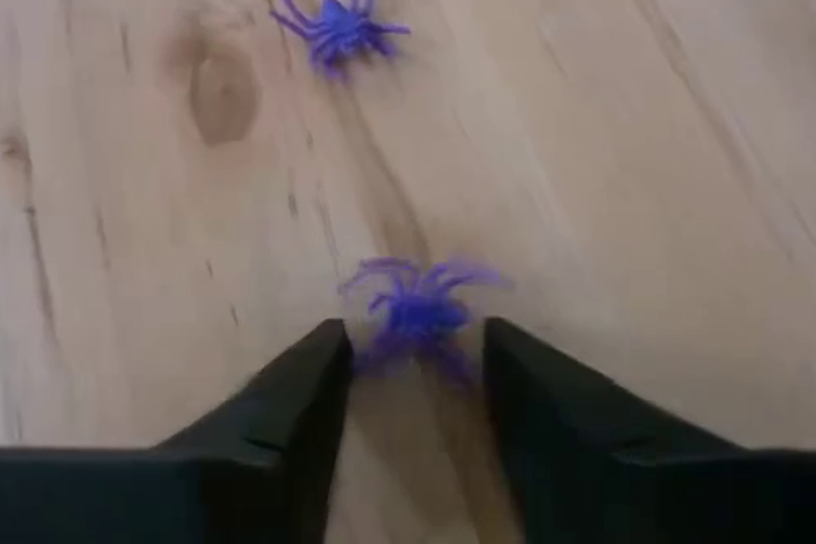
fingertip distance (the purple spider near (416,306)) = 1cm.
